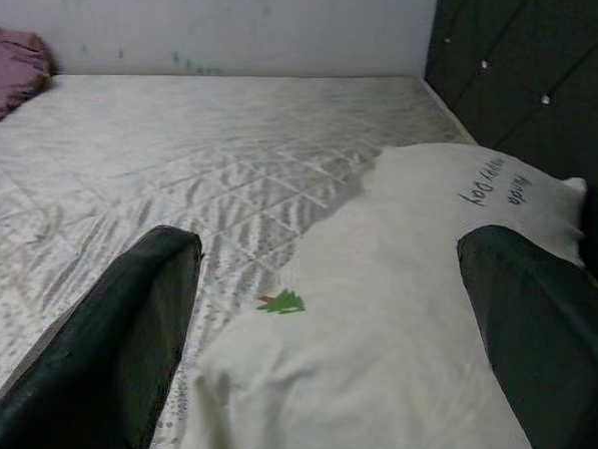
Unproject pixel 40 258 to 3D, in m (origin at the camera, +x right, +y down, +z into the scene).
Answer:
(-0.400, 0.052, 0.636)

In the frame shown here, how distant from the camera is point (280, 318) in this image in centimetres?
37.7

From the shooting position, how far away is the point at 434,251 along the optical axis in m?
0.41

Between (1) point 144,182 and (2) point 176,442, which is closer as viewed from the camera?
(2) point 176,442

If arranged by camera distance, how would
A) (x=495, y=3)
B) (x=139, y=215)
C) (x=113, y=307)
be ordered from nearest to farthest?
(x=113, y=307)
(x=139, y=215)
(x=495, y=3)

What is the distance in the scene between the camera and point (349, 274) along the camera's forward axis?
0.40 meters

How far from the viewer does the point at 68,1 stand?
1236 mm

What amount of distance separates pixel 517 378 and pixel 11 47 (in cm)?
156.5

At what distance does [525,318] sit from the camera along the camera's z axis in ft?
0.26

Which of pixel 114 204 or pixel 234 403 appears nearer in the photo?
pixel 234 403

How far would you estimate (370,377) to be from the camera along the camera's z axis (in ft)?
1.06

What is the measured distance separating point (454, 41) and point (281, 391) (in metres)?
1.06

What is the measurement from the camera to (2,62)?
118.4 cm

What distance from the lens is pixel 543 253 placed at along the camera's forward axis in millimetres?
83

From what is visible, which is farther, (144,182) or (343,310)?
(144,182)

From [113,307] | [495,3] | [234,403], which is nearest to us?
[113,307]

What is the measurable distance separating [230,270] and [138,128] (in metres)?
0.58

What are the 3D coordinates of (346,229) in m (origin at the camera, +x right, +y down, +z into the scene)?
(0.055, 0.005, 0.476)

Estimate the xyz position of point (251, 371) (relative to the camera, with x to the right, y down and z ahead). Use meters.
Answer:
(-0.040, 0.126, 0.356)

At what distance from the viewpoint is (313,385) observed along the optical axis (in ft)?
1.09

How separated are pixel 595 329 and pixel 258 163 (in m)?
0.83

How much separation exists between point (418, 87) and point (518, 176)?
2.606ft

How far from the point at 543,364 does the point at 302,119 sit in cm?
102.8
